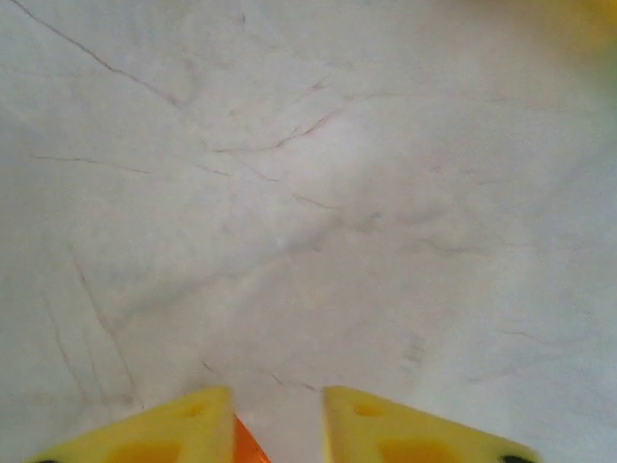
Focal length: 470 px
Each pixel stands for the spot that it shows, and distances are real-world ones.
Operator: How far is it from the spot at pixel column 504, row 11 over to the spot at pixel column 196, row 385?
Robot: About 15.3 cm.
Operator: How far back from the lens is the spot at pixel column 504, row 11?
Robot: About 16.1 cm.
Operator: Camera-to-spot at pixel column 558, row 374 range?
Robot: About 20.4 cm.
